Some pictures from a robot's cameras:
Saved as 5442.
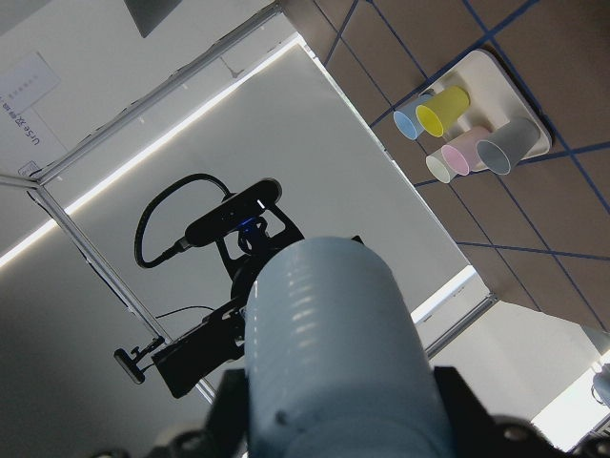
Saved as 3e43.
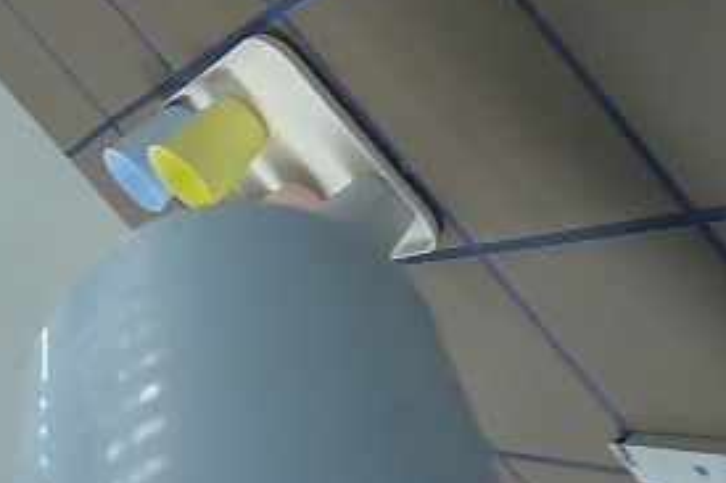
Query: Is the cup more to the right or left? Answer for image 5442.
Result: right
